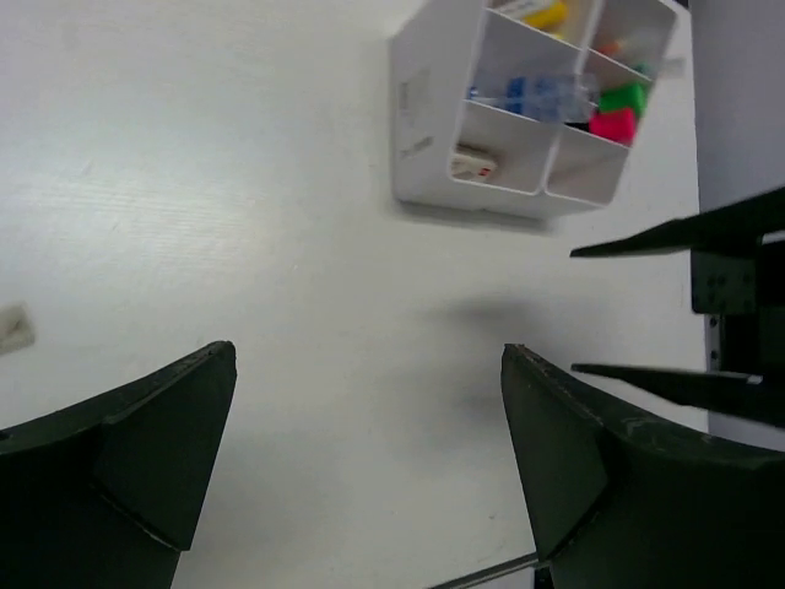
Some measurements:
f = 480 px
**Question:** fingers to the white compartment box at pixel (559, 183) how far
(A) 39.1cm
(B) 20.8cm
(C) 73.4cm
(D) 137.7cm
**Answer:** (A)

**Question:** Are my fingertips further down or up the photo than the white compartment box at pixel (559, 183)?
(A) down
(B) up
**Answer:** (A)

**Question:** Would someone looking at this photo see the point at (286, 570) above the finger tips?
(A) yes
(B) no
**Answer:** (B)

